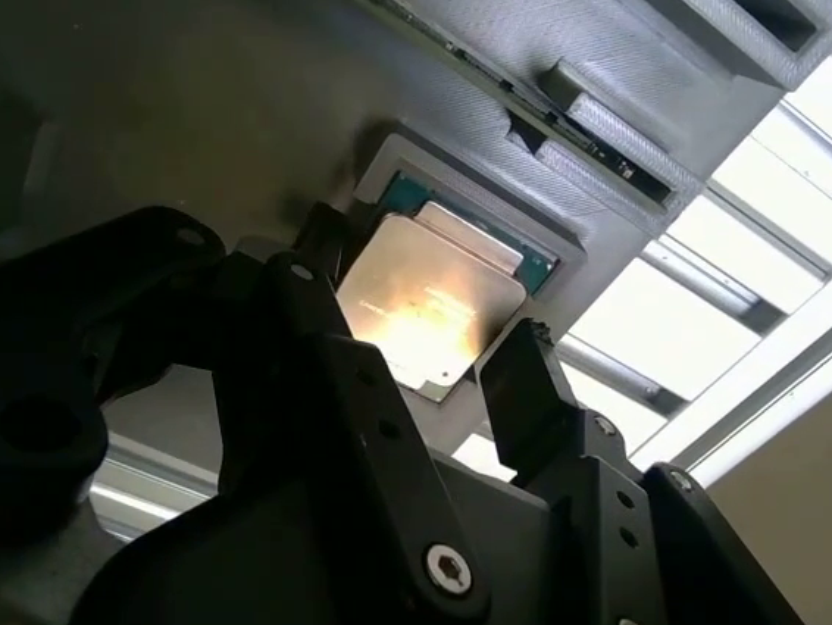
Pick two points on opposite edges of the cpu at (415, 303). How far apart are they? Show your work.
Real size ≈ 4.1 cm
Edge pixels: (355, 262), (484, 349)
Size in the image = √((484 − 355)² + (349 − 262)²) = 156 px
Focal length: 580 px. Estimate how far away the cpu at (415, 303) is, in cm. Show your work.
Distance = focal length × real size / size in the image = 580 × 4.1 / 156 = 15.2 cm
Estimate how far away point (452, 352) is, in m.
0.15
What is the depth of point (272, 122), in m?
0.14
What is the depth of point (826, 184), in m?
0.15
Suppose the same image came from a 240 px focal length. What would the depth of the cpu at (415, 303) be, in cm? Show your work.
Distance = focal length × real size / size in the image = 240 × 4.1 / 156 = 6.3 cm
